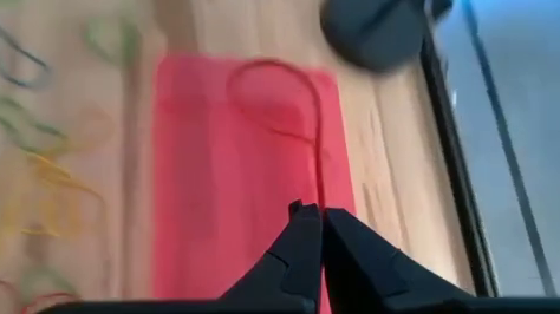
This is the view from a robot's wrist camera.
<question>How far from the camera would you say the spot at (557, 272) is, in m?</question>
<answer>Approx. 1.853m</answer>
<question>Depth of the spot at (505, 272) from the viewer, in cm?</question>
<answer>Approx. 175.1cm</answer>
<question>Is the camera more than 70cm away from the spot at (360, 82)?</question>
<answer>No</answer>
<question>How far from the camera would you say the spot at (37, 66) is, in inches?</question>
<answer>Approx. 14.2in</answer>
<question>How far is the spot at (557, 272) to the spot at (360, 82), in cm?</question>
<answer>Approx. 196.6cm</answer>
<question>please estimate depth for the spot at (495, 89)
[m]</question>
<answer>Approx. 2.100m</answer>
